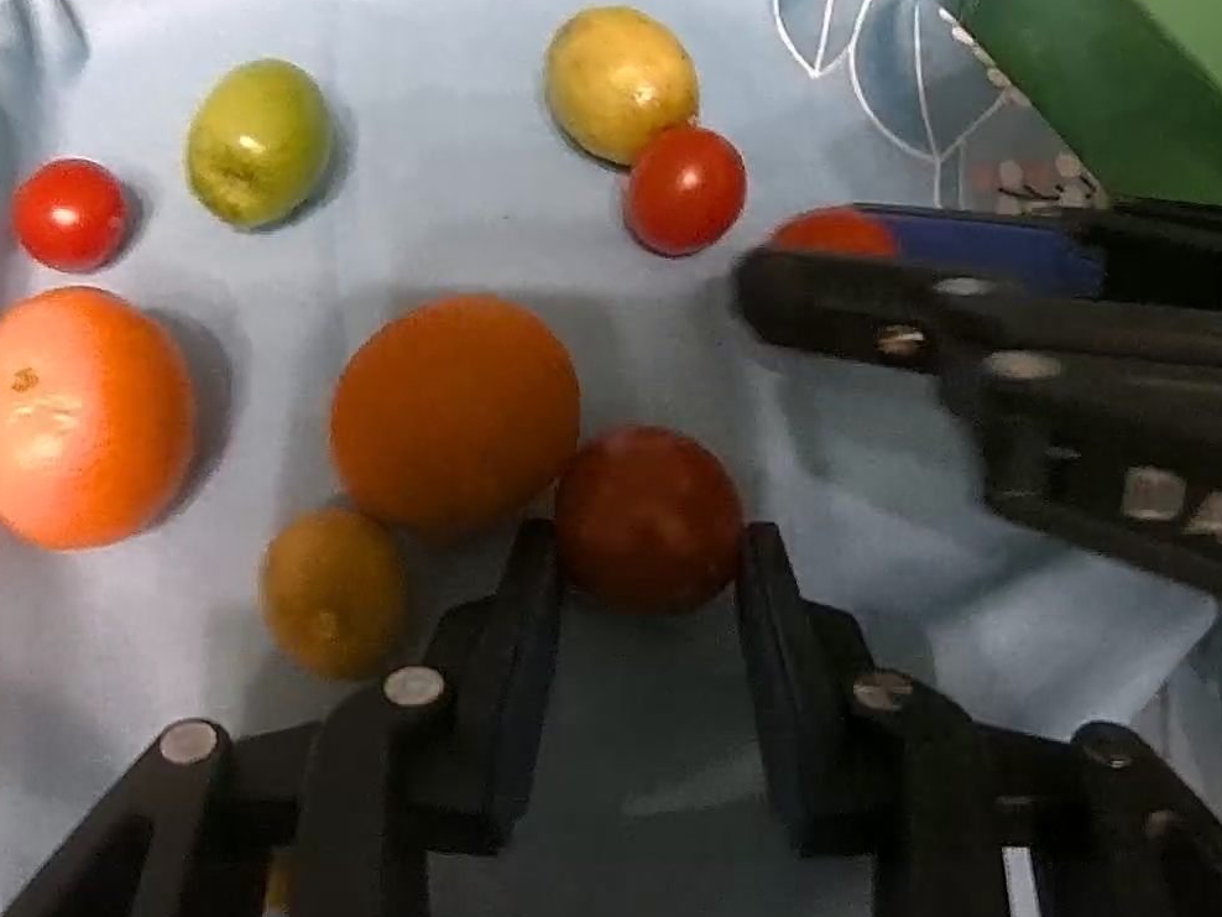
(1) Which direction, right or left in the image, do you nudge the dark red tomato @ <651, 519> to move it farther from the big orange @ <455, 410>?
Solution: Right.
(2) If the picture were mirrored horizontally, on which side of the big orange @ <455, 410> would the dark red tomato @ <651, 519> show up, left or right?
Solution: Left.
